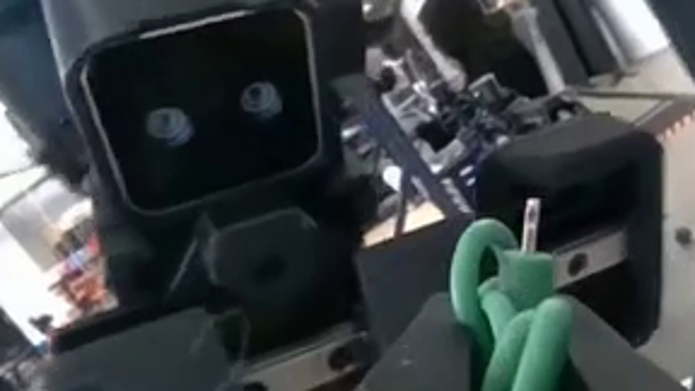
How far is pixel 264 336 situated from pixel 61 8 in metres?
0.079

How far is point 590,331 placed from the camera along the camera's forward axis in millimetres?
90

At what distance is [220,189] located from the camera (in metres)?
0.176

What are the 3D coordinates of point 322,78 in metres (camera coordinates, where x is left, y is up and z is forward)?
(0.005, 0.025, 0.172)

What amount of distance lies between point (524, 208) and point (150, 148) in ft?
0.274

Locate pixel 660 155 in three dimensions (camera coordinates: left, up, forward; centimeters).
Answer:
(-7.4, 1.0, 17.8)

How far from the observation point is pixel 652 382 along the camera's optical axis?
0.244 ft

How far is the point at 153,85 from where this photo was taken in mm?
161

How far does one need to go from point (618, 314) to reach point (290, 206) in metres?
0.085

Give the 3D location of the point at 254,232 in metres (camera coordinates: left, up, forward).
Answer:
(0.019, -0.008, 0.173)

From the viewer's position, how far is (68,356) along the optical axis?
149mm

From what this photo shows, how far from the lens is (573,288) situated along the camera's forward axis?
185 millimetres

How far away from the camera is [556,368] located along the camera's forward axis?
87 mm

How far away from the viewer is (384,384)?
0.077m

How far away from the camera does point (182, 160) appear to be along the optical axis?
0.171 meters

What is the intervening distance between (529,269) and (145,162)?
0.316 feet
